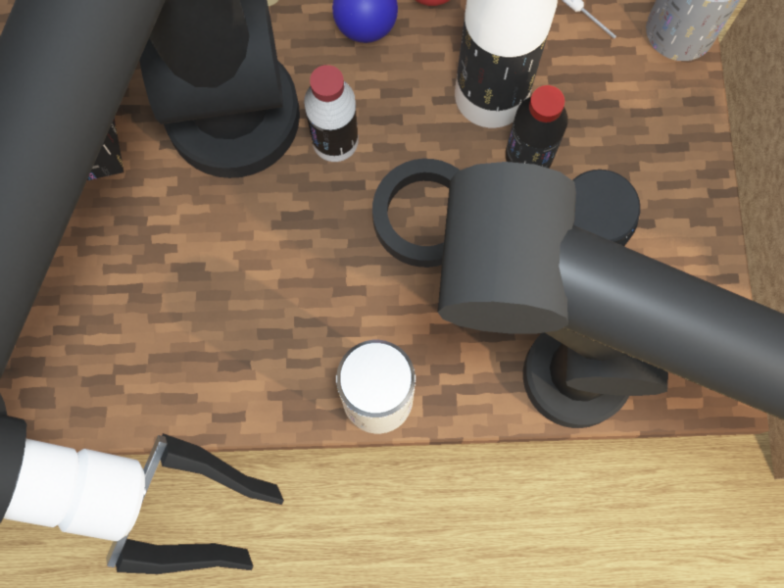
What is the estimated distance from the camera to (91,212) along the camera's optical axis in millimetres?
987

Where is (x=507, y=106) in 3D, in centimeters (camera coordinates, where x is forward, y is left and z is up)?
(96.3, -11.2, 18.3)

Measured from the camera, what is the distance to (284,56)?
1029mm

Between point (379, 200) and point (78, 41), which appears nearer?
point (78, 41)

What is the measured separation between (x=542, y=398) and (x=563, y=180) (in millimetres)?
373

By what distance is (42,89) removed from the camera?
1.907 ft

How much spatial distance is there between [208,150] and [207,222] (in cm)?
7.2

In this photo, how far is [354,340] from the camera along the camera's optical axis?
0.953 metres

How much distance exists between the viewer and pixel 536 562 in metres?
1.503

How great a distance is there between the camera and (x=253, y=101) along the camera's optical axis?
2.864 feet

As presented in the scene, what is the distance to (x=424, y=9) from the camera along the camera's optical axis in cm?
104.3

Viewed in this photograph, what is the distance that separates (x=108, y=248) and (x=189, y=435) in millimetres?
205

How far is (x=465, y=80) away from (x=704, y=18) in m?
0.234

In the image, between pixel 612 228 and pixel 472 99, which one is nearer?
pixel 612 228

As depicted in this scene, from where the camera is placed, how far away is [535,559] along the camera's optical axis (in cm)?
150.5

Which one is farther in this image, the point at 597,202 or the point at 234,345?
the point at 234,345

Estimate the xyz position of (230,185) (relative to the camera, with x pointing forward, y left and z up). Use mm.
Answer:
(993, 162, 109)

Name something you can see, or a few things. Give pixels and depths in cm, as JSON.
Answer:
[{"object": "bottle", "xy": [331, 115], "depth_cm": 90.3}]
